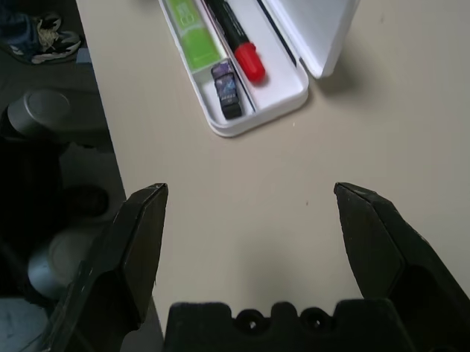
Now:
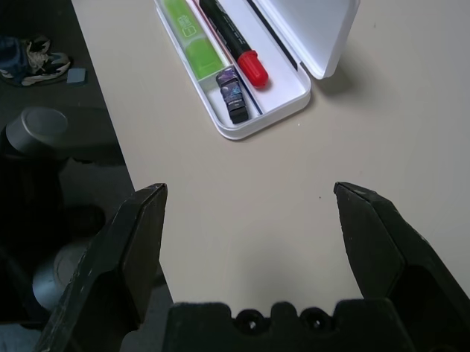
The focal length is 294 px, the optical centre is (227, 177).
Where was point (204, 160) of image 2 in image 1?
[194, 156]
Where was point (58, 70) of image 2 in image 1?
[68, 49]
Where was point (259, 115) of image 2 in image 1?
[253, 112]
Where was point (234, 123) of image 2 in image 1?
[226, 119]
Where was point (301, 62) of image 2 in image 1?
[300, 58]
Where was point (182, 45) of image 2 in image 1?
[179, 33]
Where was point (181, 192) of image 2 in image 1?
[169, 188]
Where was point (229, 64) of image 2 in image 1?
[226, 56]
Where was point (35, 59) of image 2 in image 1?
[45, 37]
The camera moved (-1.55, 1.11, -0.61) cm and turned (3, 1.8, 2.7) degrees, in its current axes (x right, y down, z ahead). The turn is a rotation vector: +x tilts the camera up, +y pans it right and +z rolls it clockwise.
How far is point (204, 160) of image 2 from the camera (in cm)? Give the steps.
Same point in image 1: (194, 156)
Lens distortion: small
With the camera's turn undone = (194, 156) rotated by (-3, -1.8, -2.7) degrees = (184, 173)
Shift in x = 184 − 204 = -20 px
Pixels from centre = 184 − 227 = -43 px
Depth = (focal length × move right − pixels from centre × move ahead) / shift = (294 × (-1.55) − (-43) × (-0.61)) / (-20) = (-455.7 − 26.23) / (-20) = -481.93 / (-20) = 24.1 cm
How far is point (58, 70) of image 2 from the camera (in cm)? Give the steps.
Same point in image 1: (68, 49)
Lens distortion: small
With the camera's turn undone = (68, 49) rotated by (-3, -1.8, -2.7) degrees = (54, 73)
Shift in x = 54 − 58 = -4 px, too small to triangulate
Estimated depth ≈ 126.7 cm
